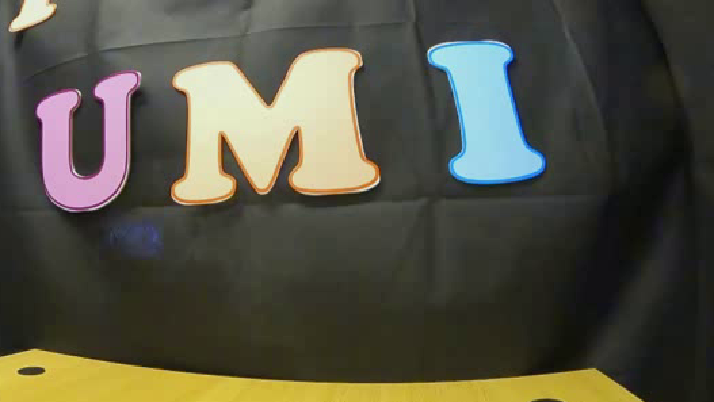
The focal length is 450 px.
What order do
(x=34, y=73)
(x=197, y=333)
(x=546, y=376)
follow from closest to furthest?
(x=546, y=376), (x=197, y=333), (x=34, y=73)

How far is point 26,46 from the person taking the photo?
2.948 ft

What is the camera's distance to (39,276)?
0.789 meters

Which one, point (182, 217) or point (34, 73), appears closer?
point (182, 217)

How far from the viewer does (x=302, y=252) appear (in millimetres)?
736

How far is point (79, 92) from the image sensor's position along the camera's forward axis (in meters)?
0.843

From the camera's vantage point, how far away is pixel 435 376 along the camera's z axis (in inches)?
26.94

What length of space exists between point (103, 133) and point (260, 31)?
1.389 feet

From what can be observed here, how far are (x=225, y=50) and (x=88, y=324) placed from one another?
2.412 ft

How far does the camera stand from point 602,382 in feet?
1.809

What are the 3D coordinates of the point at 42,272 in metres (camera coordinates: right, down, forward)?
(-0.712, 0.179, 0.790)

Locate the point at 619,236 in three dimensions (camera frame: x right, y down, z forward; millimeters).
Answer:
(482, 56, 677)

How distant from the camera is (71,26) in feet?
2.923

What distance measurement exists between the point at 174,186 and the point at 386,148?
409 mm

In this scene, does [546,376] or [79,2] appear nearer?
[546,376]

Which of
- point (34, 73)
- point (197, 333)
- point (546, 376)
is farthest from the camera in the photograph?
point (34, 73)

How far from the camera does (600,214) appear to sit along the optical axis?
68.6 centimetres

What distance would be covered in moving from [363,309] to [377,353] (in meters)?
0.092

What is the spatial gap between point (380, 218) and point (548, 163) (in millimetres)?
322

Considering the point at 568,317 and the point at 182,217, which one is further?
the point at 182,217

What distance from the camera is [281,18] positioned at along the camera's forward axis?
32.99 inches

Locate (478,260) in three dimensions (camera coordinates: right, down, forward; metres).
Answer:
(0.207, 0.107, 0.701)

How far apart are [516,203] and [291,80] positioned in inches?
18.93
